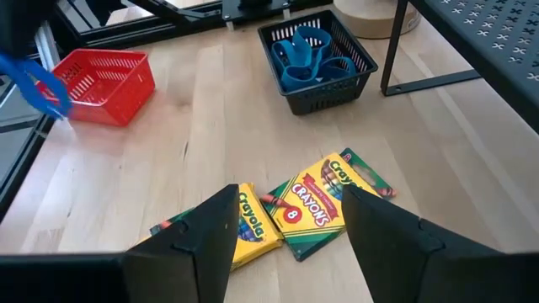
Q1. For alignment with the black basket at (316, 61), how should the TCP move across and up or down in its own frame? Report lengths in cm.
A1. Move the gripper 5.1 cm right and 3.9 cm up.

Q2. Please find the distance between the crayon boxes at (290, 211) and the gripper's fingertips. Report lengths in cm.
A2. I'd put it at 16.0 cm.

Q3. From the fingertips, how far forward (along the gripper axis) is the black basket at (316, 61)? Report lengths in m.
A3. 0.280 m in the pointing direction.

